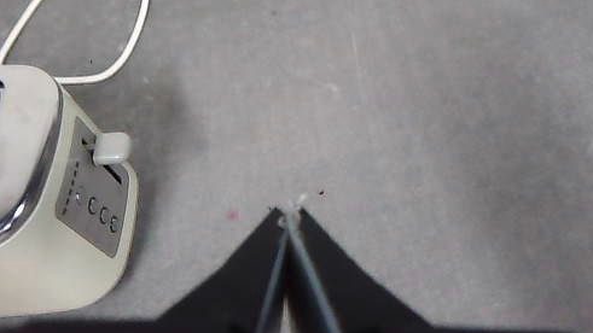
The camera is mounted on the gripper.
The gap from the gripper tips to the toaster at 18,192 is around 283 millimetres.
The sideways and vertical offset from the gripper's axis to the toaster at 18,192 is 179 millimetres to the left and 102 millimetres down.
